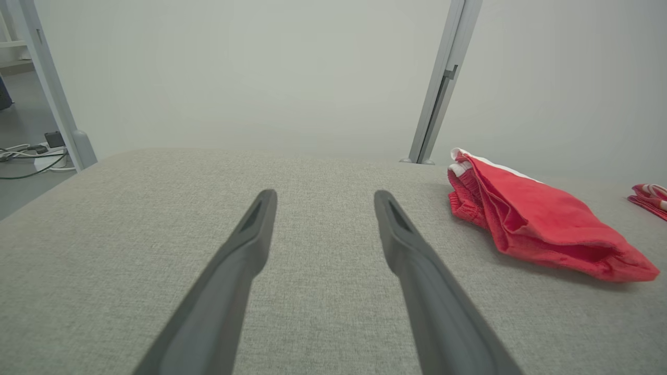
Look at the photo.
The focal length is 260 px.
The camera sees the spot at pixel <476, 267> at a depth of 23.8 cm.
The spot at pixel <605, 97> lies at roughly 64.2 cm from the camera.
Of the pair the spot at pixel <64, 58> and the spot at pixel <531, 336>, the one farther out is the spot at pixel <64, 58>.
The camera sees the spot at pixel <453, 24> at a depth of 57.7 cm.
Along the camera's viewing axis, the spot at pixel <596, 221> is 24.7 cm out.
